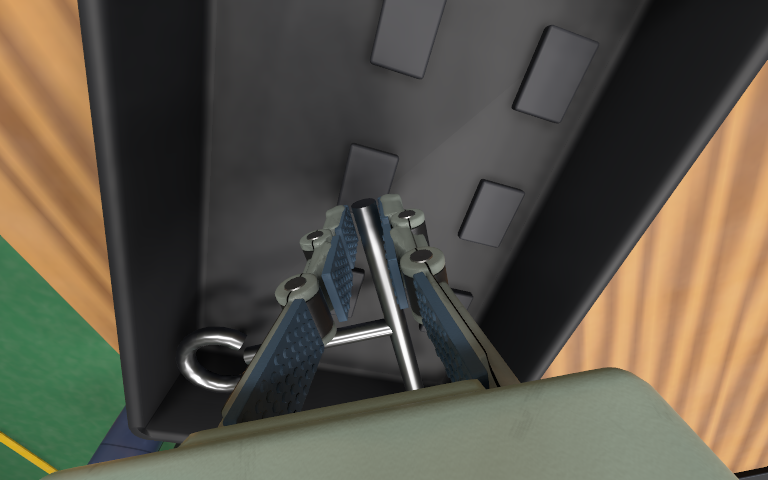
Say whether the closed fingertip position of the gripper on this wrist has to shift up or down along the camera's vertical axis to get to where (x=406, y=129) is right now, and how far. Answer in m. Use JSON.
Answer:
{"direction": "up", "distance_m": 0.066}

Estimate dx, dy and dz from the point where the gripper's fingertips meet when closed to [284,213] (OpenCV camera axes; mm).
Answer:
(-61, -15, 51)

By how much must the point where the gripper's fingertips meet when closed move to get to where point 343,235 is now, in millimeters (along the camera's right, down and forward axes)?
(-11, 1, -14)

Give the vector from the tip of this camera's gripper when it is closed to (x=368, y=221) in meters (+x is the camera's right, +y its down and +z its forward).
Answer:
(0.000, -0.007, 0.001)

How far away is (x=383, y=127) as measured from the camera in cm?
19.8

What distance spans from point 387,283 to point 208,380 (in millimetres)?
152

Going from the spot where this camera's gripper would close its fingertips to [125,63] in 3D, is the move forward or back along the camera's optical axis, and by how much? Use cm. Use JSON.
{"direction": "back", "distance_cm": 4.9}

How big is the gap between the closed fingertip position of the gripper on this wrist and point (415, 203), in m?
0.064

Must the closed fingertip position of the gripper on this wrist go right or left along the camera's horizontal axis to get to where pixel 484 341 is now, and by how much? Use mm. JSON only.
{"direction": "right", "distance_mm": 35}

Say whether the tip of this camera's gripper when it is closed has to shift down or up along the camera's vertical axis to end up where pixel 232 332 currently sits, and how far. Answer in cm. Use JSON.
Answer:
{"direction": "down", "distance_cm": 6.5}

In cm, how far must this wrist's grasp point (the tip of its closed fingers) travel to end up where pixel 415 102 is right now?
8.8

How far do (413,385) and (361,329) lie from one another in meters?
0.063

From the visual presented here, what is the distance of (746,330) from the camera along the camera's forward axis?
0.298 meters

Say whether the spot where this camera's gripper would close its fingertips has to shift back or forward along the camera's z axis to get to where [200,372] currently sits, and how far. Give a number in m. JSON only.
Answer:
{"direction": "forward", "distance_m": 0.054}

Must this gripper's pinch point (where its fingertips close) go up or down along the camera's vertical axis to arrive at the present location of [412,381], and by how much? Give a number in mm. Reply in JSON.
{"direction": "down", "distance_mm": 107}

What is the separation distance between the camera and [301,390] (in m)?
0.098

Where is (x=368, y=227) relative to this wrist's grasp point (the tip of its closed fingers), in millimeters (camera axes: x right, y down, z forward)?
(0, -4, 3)

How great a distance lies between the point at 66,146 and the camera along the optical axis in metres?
0.200

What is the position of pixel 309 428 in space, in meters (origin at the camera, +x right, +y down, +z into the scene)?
(-0.011, 0.027, 0.045)

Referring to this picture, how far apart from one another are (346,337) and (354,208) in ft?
0.302
